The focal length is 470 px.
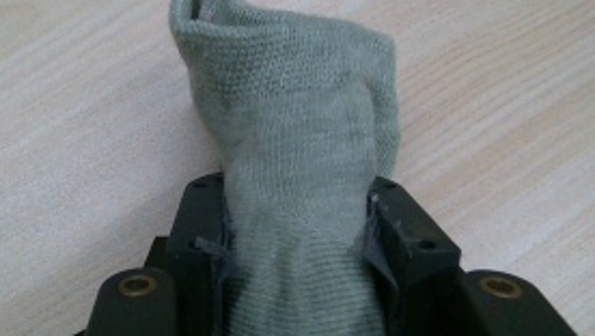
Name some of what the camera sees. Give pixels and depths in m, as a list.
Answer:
- grey-green sock (294, 179): 0.093 m

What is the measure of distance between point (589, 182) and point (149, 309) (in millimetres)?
122

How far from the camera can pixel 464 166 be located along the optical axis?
13.0 cm

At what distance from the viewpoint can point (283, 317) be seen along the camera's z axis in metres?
0.080

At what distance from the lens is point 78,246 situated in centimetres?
10.8

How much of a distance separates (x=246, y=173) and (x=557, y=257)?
0.086 meters

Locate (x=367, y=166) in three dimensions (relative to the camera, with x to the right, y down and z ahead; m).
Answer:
(0.014, 0.000, 0.099)

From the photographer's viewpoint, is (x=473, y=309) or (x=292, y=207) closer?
(x=473, y=309)

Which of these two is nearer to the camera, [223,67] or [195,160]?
[223,67]

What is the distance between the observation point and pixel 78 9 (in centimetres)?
12.7

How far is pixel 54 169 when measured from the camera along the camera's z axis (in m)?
0.113

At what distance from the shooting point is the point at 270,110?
94 mm

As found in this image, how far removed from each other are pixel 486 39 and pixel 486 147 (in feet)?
0.110

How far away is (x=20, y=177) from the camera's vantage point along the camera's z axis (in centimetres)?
11.1

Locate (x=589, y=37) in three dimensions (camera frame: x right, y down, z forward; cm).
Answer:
(8.5, -3.8, 14.9)

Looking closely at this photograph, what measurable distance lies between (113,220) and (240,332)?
49mm

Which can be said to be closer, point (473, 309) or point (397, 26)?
point (473, 309)

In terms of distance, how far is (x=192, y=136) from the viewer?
4.72 inches
